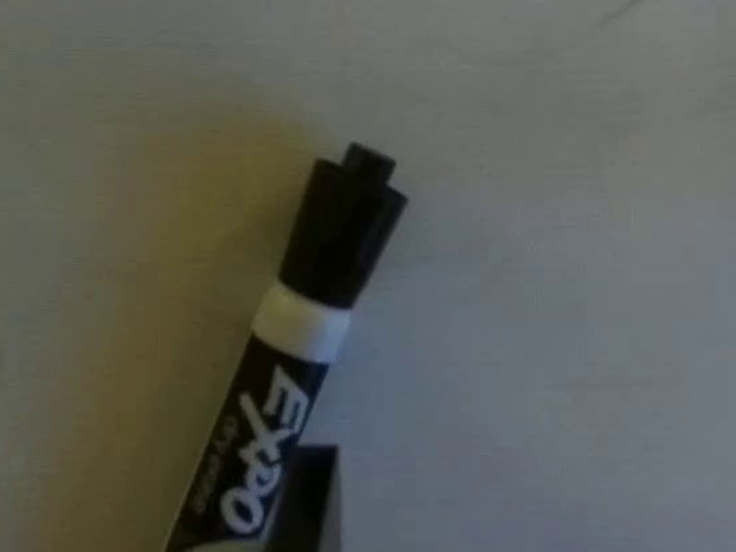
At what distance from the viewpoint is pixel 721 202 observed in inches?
7.89

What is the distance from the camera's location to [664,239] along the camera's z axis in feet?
0.66

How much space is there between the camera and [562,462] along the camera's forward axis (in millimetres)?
212

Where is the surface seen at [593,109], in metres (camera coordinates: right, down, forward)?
(0.044, -0.032, 0.191)

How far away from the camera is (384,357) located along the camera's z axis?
0.654 feet

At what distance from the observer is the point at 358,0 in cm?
18.0

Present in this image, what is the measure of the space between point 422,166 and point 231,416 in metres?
0.06

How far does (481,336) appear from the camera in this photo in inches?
7.93

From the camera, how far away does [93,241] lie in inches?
7.31

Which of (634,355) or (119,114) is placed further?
(634,355)

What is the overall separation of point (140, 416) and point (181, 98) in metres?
0.06

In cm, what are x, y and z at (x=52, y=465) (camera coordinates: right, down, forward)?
(-6.2, 3.8, 19.6)

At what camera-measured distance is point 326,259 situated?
0.18 meters

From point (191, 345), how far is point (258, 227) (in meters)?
0.03

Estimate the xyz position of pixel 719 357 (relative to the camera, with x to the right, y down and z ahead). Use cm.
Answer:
(7.7, 1.8, 21.0)

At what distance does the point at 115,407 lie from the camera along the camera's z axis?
195mm

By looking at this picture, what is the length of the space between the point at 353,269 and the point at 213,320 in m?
0.03

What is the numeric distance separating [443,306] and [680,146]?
57mm
